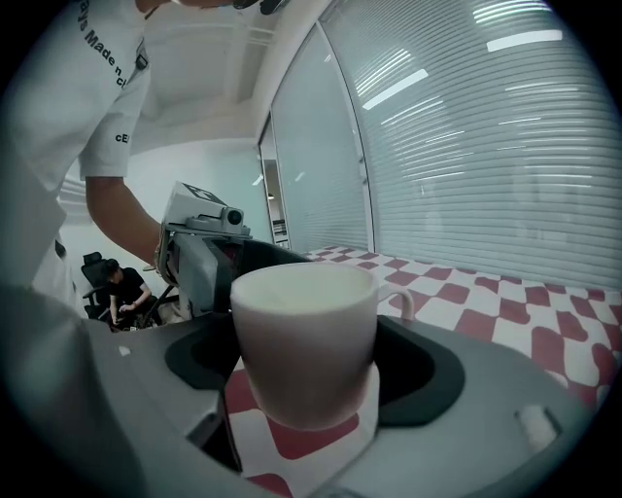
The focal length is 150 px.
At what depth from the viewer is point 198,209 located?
0.448 ft

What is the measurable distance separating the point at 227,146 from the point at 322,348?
110.29 inches

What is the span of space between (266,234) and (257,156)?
52.76 inches

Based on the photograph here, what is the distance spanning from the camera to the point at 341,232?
0.81 metres

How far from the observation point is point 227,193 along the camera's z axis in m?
2.04

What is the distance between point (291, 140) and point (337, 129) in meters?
0.63

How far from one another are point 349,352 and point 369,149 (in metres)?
0.70

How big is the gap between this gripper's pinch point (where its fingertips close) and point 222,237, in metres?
0.11

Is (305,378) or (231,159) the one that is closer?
(305,378)

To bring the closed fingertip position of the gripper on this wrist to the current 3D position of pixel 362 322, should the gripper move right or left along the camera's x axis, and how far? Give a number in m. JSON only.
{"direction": "right", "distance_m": 0.031}

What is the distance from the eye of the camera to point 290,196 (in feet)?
4.46

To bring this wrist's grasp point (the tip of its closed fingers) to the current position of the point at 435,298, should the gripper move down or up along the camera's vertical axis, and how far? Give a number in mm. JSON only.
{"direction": "down", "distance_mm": 55}

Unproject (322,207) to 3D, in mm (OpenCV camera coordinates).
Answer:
(80, -246, 931)

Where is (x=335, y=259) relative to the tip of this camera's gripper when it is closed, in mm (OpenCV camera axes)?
(116, 4, 502)

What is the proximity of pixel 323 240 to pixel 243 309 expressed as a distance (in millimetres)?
953

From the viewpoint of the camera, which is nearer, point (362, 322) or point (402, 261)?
point (362, 322)

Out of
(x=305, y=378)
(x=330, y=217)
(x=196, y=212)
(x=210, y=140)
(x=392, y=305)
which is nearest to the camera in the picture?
(x=305, y=378)

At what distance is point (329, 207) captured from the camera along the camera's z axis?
2.831ft

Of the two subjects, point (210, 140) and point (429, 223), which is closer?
point (429, 223)

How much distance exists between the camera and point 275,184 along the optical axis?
232.4 cm

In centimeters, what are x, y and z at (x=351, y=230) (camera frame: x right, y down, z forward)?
(21.4, -8.1, 73.9)

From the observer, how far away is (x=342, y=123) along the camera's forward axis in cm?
59.7

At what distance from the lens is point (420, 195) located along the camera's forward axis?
1.356 ft

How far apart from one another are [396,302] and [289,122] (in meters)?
1.48

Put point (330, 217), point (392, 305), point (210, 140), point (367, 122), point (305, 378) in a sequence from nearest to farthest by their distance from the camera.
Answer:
point (305, 378)
point (392, 305)
point (367, 122)
point (330, 217)
point (210, 140)

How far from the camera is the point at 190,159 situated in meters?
1.68

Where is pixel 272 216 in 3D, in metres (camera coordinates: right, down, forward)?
(-0.631, -0.497, 2.424)
